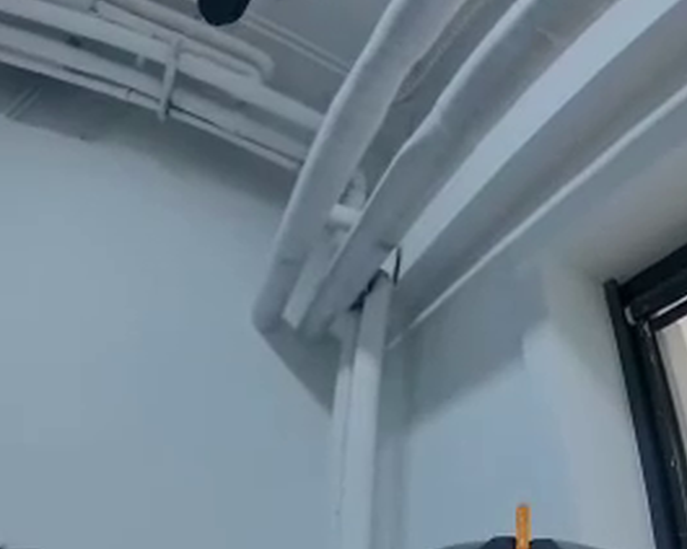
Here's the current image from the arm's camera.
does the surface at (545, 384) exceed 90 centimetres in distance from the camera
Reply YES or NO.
NO
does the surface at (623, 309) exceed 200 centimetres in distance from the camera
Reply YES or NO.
NO
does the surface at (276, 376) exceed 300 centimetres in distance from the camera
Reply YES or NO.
NO
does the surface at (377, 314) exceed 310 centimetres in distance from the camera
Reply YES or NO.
NO
